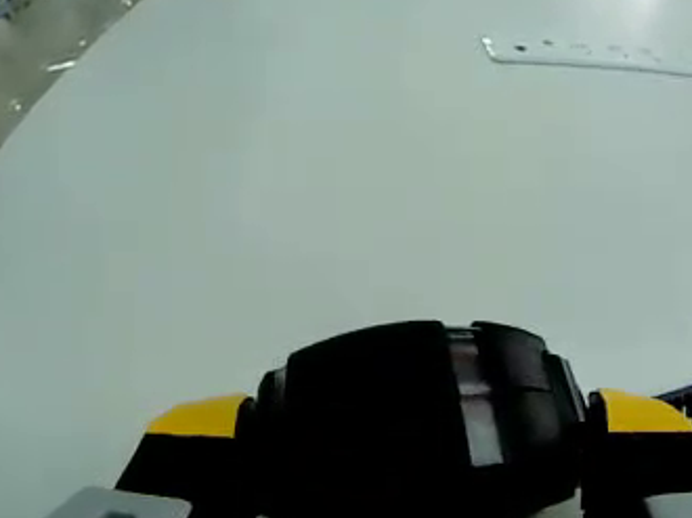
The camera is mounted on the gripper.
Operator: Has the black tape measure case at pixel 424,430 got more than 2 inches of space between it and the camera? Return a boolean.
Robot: true
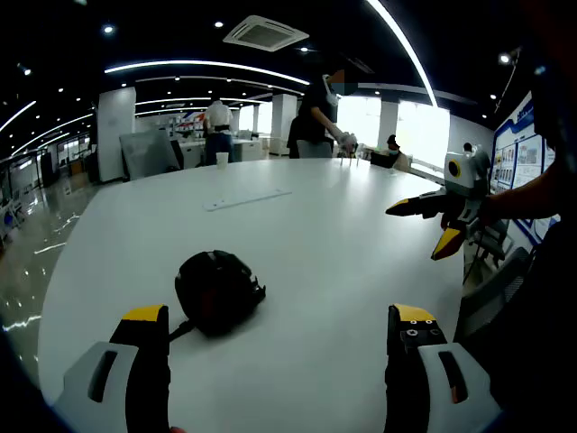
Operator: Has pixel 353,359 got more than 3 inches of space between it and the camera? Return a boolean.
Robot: true
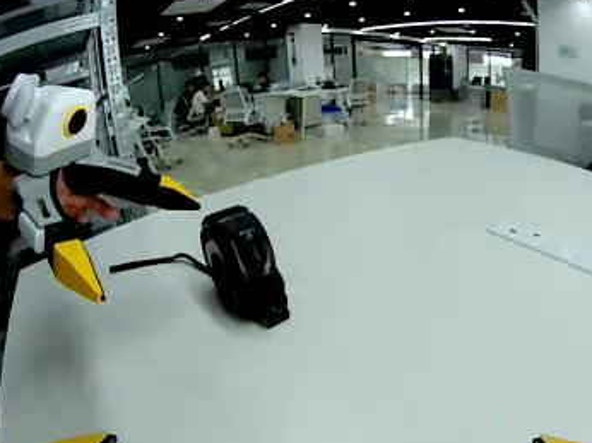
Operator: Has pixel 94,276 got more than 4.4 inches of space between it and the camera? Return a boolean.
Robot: true
